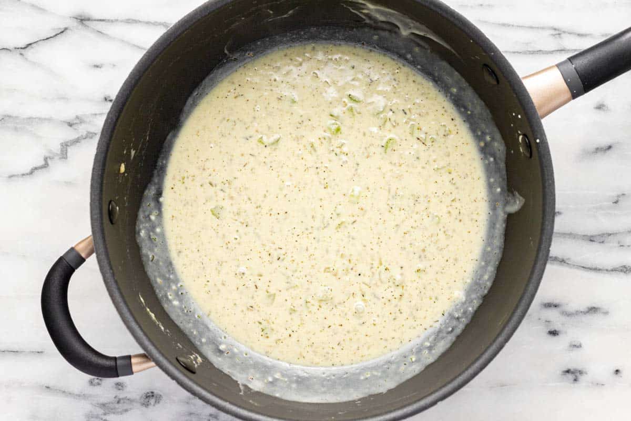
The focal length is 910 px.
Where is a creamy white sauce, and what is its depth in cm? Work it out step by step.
Location: (331, 216)
Edge pixels: (182, 327), (480, 102)
Size in pixels = √((480 - 182)² + (327 - 102)²) = 373 px
True size ≈ 24.0 cm
Distance from the camera = focal length · true size / size in pixels = 910 · 24.0 / 373 = 58.6 cm
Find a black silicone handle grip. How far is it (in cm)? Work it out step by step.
Location: (68, 328)
Edge pixels: (49, 271), (100, 377)
Size in pixels = √((100 - 49)² + (377 - 271)²) = 118 px
True size ≈ 6.7 cm
Distance from the camera = focal length · true size / size in pixels = 910 · 6.7 / 118 = 51.7 cm
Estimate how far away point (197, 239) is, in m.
0.584
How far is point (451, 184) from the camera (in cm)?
58.1
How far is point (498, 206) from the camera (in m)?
0.585
